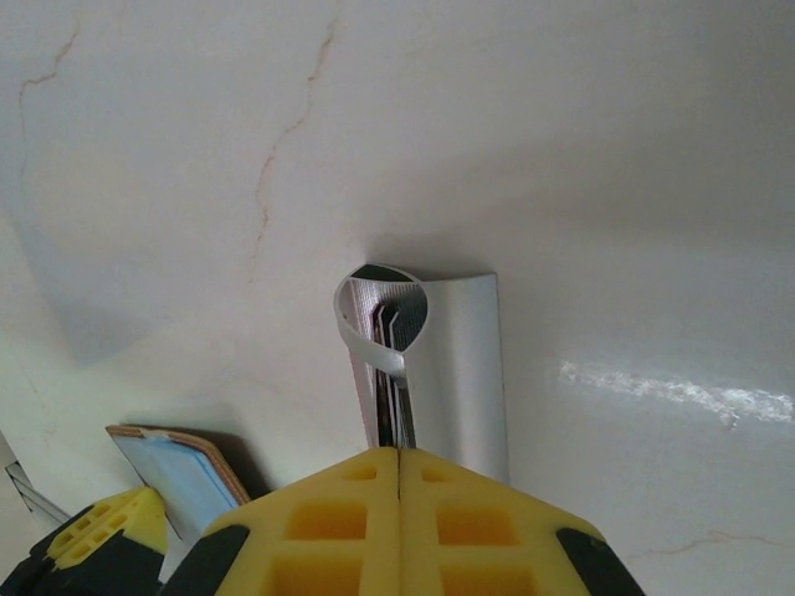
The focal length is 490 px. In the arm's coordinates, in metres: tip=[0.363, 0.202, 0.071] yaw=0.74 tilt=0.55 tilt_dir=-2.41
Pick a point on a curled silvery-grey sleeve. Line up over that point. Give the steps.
Curled silvery-grey sleeve: at (462, 374)
Where the gripper would land: (503, 348)
Error right in the picture ≈ -0.007 m
Error up in the picture ≈ -0.007 m
Picture right, in the arm's axes = (cos(yaw), sin(yaw)) = (cos(0.74), sin(0.74)) = (0.738, 0.674)
Picture up, in the arm's axes = (-sin(yaw), cos(yaw)) = (-0.674, 0.738)
Move = error right × picture right + error up × picture up = -0.007 × (0.738, 0.674) + (-0.007) × (-0.674, 0.738) = (0.000, -0.010) m
New position = tip + move = (0.363, 0.202) + (0.000, -0.010) = (0.363, 0.192) m
Length of the move = √(0.000² + (-0.010)²) = 0.010 m
Lined up before the move (within 0.02 m)? 0.010 < 0.02, so yes
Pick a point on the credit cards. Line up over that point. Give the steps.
Credit cards: at (395, 397)
Where the gripper would land: (503, 348)
Error right in the picture ≈ -0.016 m
Error up in the picture ≈ -0.004 m
Picture right, in the arm's axes = (cos(yaw), sin(yaw)) = (cos(0.74), sin(0.74)) = (0.738, 0.674)
Picture up, in the arm's axes = (-sin(yaw), cos(yaw)) = (-0.674, 0.738)
Move = error right × picture right + error up × picture up = -0.016 × (0.738, 0.674) + (-0.004) × (-0.674, 0.738) = (-0.009, -0.014) m
New position = tip + move = (0.363, 0.202) + (-0.009, -0.014) = (0.354, 0.188) m
Length of the move = √((-0.009)² + (-0.014)²) = 0.017 m
Lined up before the move (within 0.02 m)? 0.017 < 0.02, so yes
